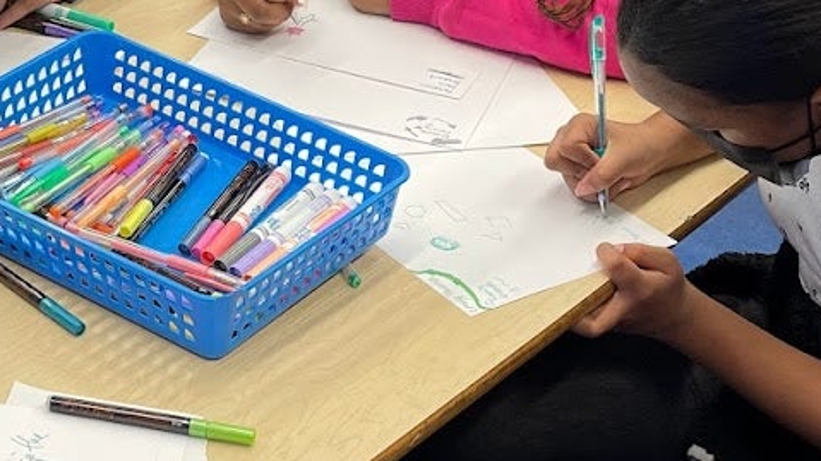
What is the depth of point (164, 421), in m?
1.05
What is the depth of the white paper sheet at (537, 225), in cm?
134.0
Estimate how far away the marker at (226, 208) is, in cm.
128.2
